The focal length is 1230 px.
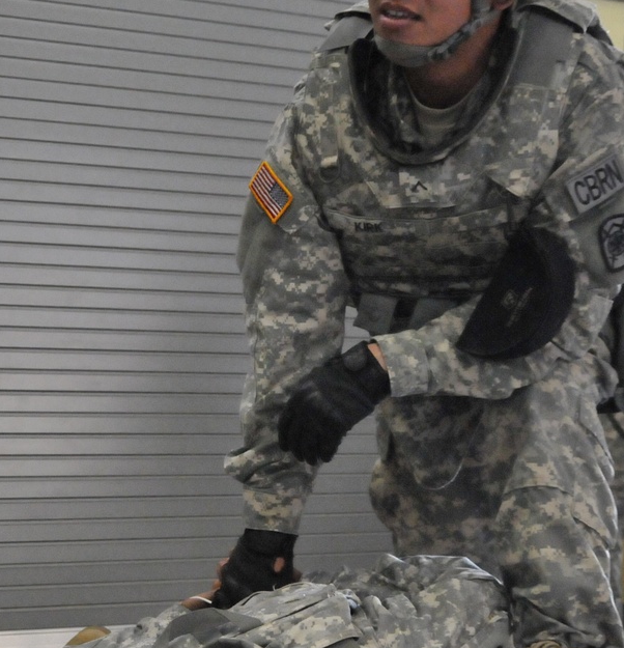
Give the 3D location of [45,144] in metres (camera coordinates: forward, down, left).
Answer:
(4.07, -0.58, 0.87)

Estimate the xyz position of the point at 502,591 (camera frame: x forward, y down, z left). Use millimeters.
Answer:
(1742, 385, -274)

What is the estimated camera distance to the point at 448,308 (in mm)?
2035

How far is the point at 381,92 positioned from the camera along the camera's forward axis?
2.05m

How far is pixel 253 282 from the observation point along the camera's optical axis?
2.09m

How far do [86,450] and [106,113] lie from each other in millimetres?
1132

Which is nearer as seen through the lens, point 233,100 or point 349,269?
point 349,269

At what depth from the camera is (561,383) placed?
191 centimetres

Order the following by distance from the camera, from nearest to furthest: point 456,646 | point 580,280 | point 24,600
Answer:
point 456,646 → point 580,280 → point 24,600

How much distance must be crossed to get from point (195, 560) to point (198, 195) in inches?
49.1

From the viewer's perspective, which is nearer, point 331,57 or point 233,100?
point 331,57

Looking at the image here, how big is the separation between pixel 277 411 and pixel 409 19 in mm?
644

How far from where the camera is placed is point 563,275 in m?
1.83

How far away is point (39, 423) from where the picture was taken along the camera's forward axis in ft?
12.9

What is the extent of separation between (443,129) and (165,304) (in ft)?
7.49

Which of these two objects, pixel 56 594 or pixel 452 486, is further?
pixel 56 594

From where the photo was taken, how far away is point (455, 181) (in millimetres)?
1926

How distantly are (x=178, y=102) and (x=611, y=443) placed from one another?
1945mm

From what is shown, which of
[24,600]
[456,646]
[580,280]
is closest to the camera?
[456,646]

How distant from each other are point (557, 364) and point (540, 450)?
0.17 metres

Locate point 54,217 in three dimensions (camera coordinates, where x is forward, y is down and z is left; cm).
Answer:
(404, -35, 84)

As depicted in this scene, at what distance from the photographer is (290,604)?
158 cm

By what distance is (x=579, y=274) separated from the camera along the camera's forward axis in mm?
1916
